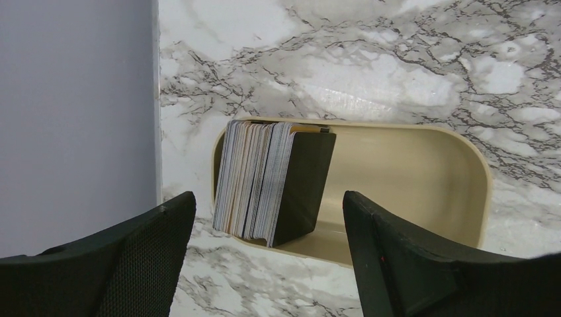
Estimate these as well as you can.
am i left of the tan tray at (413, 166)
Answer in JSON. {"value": true}
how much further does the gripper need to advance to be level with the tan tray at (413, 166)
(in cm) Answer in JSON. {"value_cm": 5.1}
